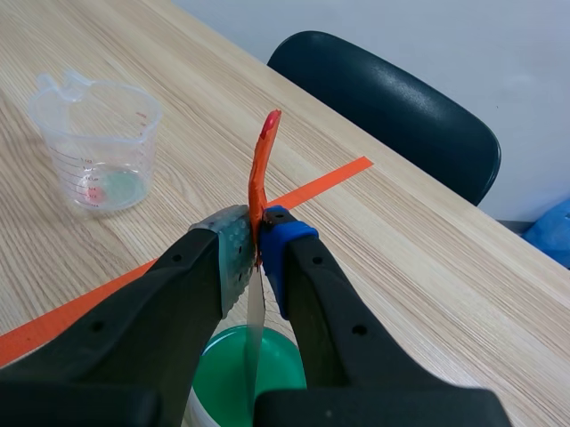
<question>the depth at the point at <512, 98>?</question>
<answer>I'd estimate 1.122 meters.</answer>
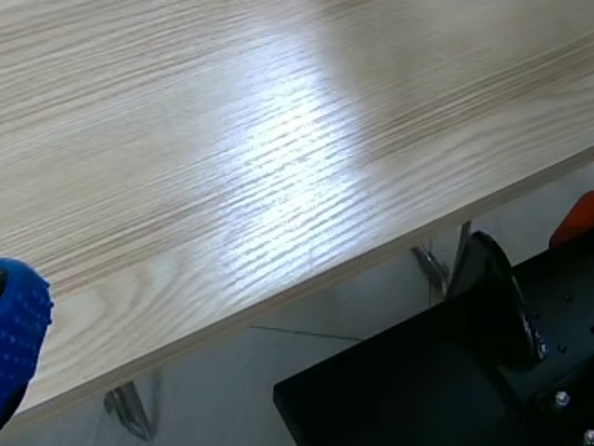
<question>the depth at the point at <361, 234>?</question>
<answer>I'd estimate 0.293 meters.</answer>
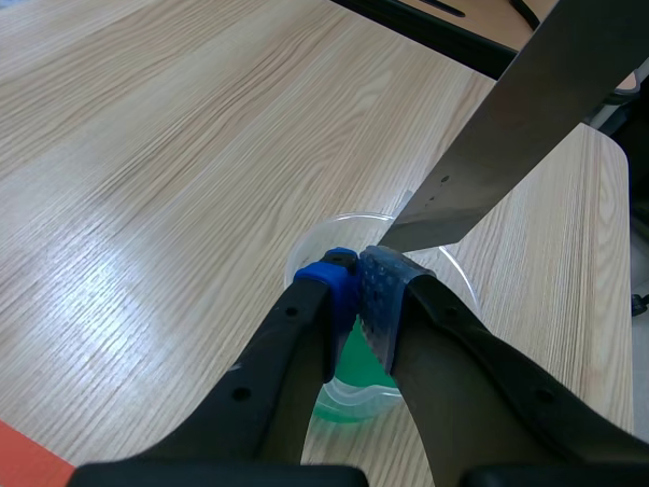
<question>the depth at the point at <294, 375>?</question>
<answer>I'd estimate 0.077 meters.</answer>
